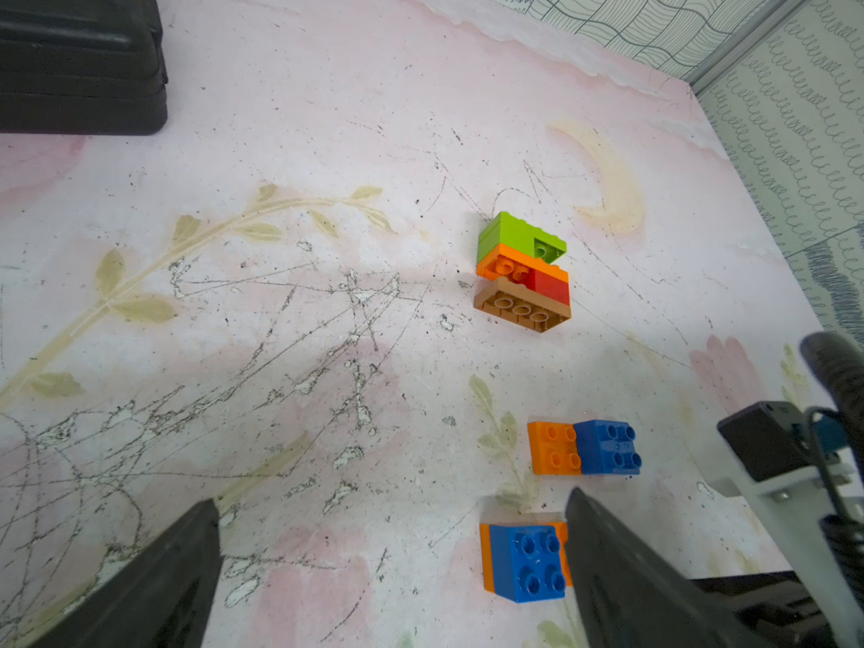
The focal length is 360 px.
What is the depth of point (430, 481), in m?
0.217
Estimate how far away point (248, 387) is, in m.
0.200
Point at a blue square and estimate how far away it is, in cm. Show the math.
Pixel: (609, 455)
Edges: (576, 447), (633, 447)
Span in pixels = 633 - 576 = 57 px
True span ≈ 3.7 cm
Depth = focal length × true span / span in pixels = 360 × 3.7 / 57 = 23.4 cm
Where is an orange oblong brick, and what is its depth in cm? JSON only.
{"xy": [551, 437], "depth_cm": 24.3}
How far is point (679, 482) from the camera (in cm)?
28.8
